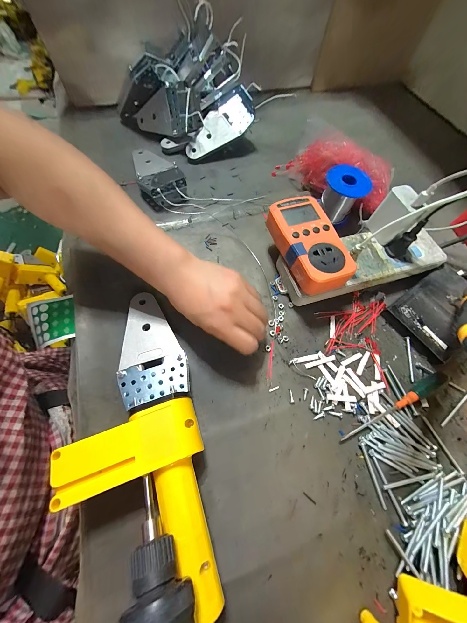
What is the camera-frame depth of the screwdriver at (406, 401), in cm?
24.6
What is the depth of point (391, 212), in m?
0.28
